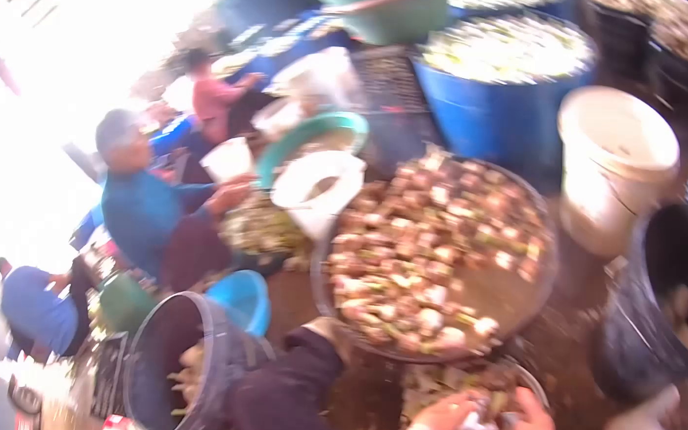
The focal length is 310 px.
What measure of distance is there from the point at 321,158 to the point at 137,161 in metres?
0.70

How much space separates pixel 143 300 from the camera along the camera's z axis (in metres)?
1.24

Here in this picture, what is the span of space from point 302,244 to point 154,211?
635mm

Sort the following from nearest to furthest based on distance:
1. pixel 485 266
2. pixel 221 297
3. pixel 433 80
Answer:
1. pixel 485 266
2. pixel 433 80
3. pixel 221 297

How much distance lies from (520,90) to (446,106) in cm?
27.6

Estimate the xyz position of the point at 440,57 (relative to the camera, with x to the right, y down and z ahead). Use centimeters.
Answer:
(29.3, -48.2, 80.2)

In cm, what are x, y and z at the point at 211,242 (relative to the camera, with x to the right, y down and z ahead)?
(-46.2, 8.8, 98.9)

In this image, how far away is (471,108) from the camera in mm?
841

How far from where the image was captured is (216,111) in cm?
185.6

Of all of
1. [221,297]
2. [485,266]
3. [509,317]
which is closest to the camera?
[509,317]

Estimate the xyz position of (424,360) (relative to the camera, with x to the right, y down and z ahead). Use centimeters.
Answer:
(17.4, 30.3, 57.6)

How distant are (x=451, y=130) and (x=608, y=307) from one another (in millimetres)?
745

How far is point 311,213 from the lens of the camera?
0.89m

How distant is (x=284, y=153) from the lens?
157.3cm

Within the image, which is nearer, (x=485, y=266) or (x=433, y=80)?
(x=485, y=266)

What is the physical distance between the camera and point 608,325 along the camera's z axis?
0.41 meters

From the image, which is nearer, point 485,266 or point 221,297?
point 485,266

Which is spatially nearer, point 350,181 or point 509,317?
point 509,317

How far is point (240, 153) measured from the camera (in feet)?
5.34

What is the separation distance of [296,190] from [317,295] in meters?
0.44

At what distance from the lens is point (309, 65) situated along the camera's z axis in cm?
189.1

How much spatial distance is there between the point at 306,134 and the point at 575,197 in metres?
1.31

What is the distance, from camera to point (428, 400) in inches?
21.03
